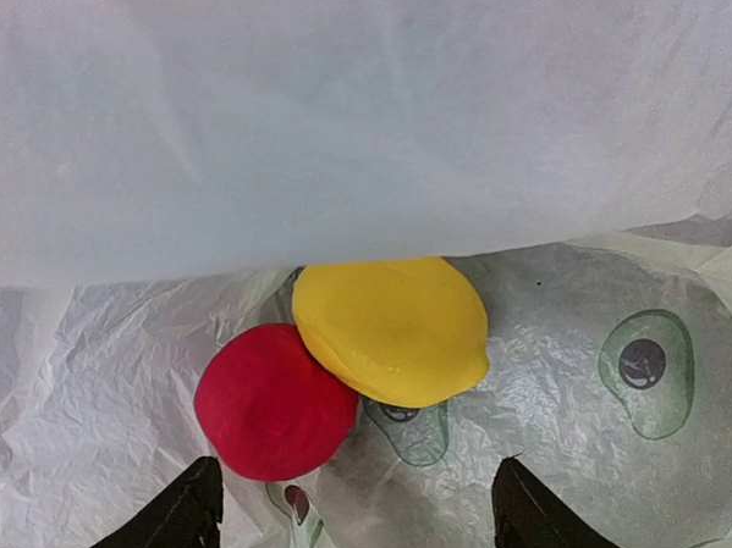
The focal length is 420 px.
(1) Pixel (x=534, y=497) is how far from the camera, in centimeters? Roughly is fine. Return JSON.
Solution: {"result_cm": 7}
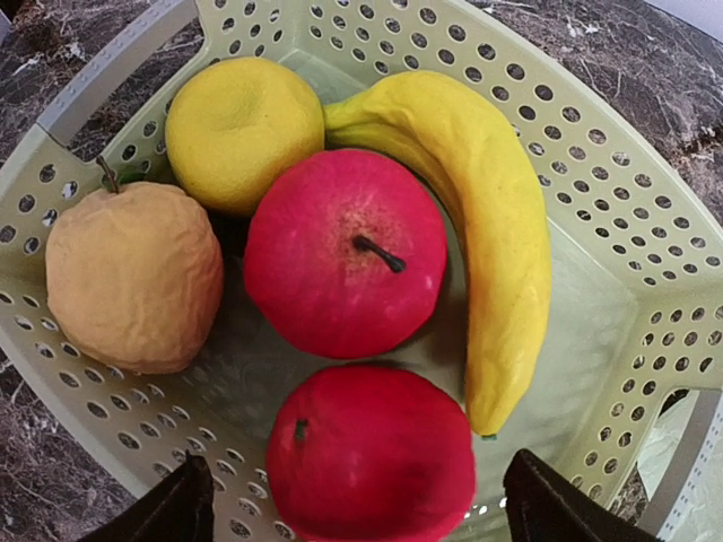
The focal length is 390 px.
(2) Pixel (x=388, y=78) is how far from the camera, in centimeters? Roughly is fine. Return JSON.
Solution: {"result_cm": 15}
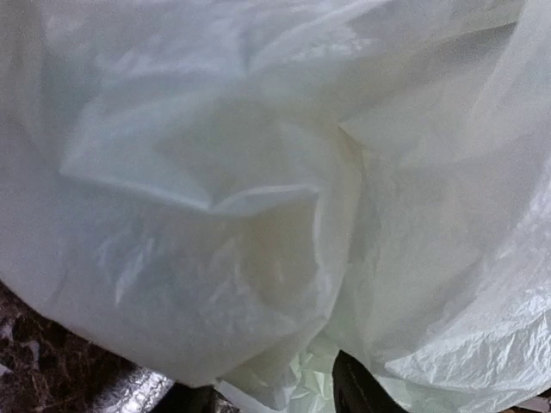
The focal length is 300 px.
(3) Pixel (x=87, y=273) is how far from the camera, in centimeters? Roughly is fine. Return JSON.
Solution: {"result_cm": 9}
